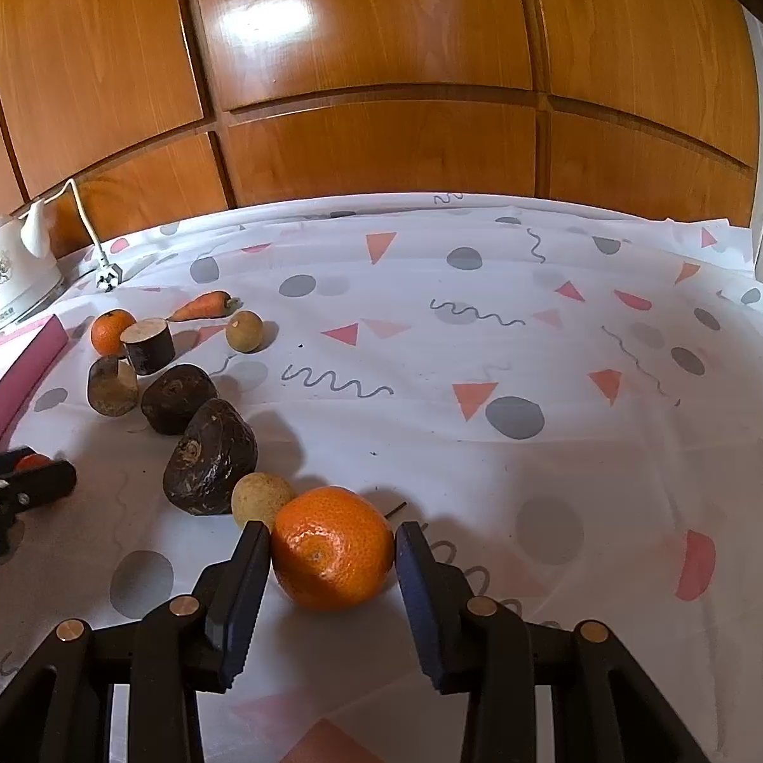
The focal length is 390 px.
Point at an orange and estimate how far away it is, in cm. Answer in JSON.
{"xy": [331, 544], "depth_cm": 11.0}
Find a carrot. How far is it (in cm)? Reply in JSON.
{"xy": [214, 303], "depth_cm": 28.0}
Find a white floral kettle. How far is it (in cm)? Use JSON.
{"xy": [23, 265], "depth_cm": 37.8}
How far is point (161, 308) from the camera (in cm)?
31.3
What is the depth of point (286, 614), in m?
0.12
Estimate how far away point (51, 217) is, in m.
0.46
